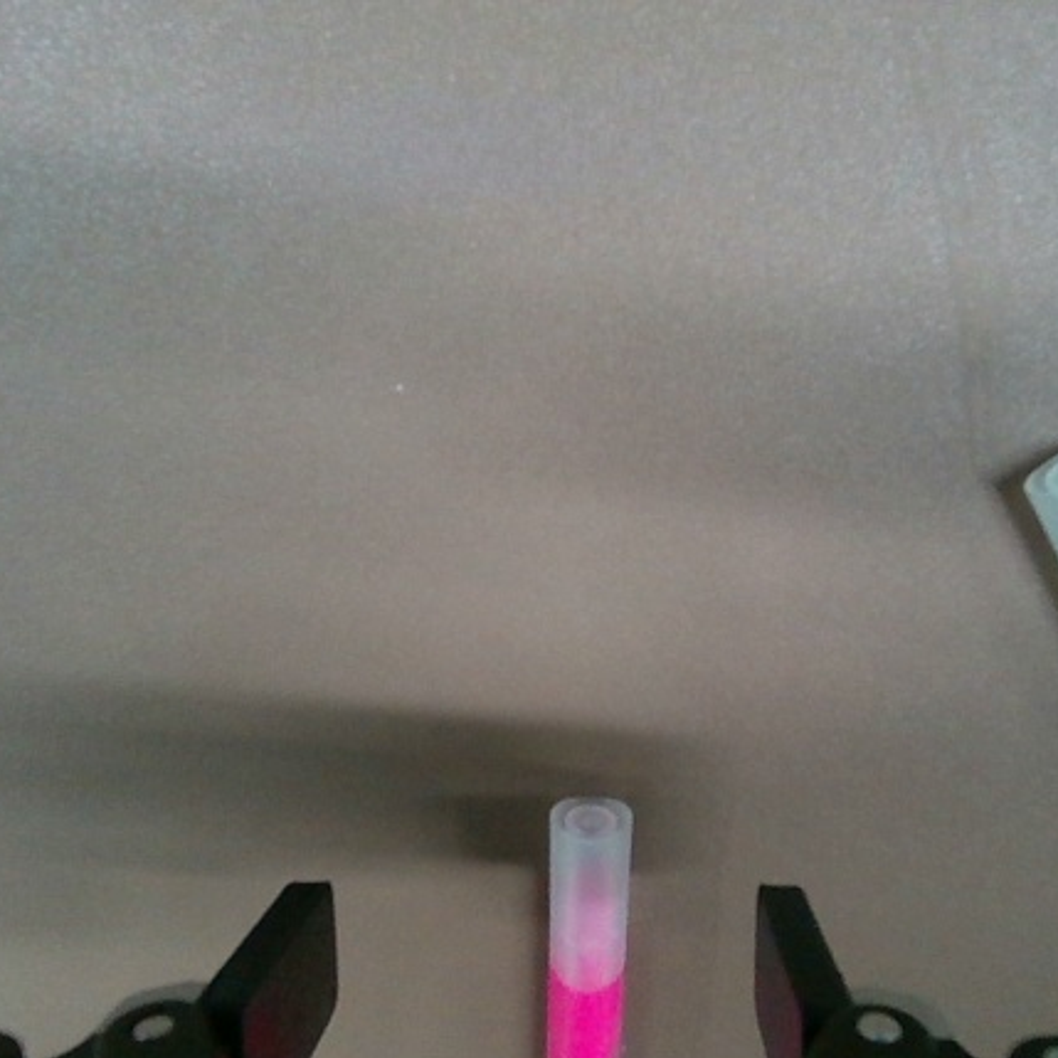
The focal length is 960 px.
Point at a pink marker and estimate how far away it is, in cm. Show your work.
Pixel: (588, 869)
Edges: (547, 990), (621, 992)
Apparent size = √((621 - 547)² + (992 - 990)²) = 74 px
Physical size ≈ 1.5 cm
Distance = focal length · physical size / apparent size = 960 · 1.5 / 74 = 19.5 cm
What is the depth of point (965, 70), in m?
0.143
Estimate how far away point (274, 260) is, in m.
0.150
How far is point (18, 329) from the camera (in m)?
0.153
